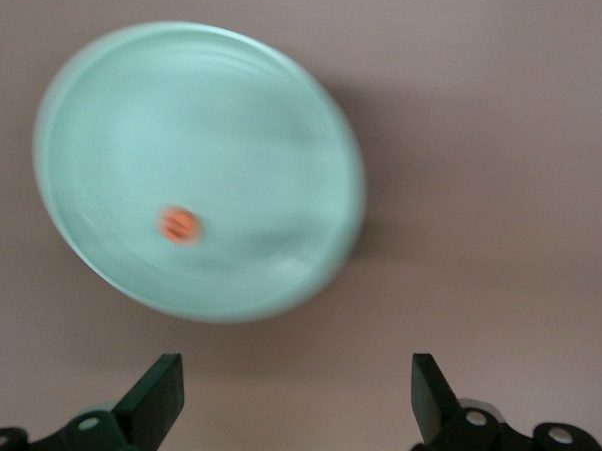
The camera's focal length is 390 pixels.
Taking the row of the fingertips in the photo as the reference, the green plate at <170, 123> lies above it.
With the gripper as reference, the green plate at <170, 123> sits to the left.
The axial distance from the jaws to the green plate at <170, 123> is 99 mm.
